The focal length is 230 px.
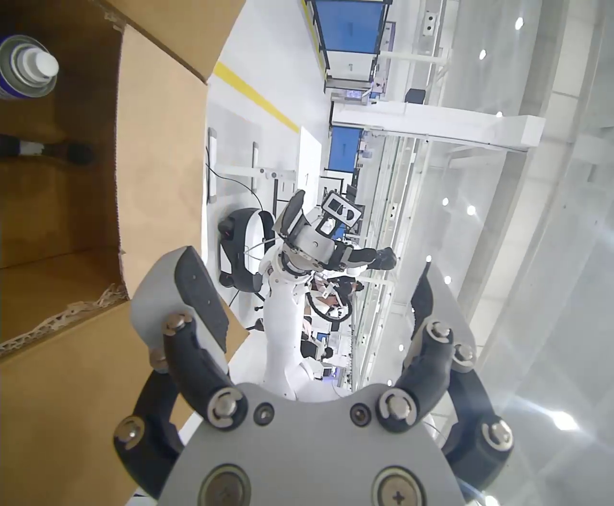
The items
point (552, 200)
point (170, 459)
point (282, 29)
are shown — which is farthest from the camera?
point (552, 200)

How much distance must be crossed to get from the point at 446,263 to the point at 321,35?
5.702 meters

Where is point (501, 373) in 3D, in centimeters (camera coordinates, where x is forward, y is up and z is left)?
(470.3, -263.1, -405.6)

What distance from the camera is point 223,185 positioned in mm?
1803

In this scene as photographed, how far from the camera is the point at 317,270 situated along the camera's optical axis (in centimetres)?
35.1

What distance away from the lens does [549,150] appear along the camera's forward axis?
144.63 inches

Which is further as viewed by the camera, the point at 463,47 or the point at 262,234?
the point at 463,47

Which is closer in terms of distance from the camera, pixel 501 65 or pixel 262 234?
pixel 262 234

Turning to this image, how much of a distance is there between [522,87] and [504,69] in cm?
63.1

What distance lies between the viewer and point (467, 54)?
4.595 m

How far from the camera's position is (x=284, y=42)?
2533mm

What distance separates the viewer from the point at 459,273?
5707mm

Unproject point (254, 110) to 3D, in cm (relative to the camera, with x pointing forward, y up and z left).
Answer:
(214.3, 135.8, 57.1)

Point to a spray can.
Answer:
(29, 68)

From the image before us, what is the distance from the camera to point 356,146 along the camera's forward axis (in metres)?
6.343

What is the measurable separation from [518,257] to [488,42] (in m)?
4.538

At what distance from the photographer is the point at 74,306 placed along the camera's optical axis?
0.561 feet

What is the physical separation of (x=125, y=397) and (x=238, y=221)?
1732 mm
